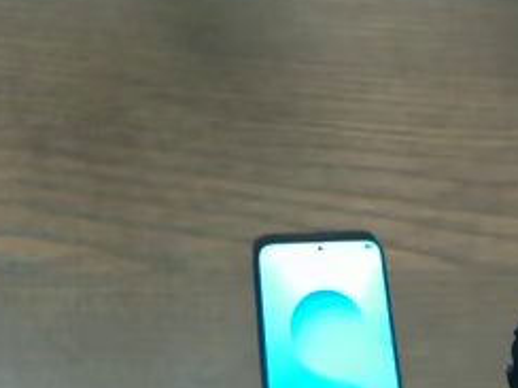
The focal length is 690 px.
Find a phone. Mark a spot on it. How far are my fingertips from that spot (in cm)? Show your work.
Where the fingertips would meet: at (223, 340), depth ~ 9.5 cm
Phone: at (321, 287), depth ~ 38.9 cm
Ahead = object depth - fingertip depth = 38.9 - 9.5 = 29.4 cm
Right of the fingertips ~ 5.2 cm
Down from the fingertips ~ 7.4 cm
Straight-line distance = sqrt(ahead**2 + right**2 + down**2) = sqrt(29.4**2 + 5.2**2 + 7.4**2) = 30.8 cm
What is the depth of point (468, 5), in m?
0.496
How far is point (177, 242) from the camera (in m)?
0.391
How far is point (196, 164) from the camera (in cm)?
41.1
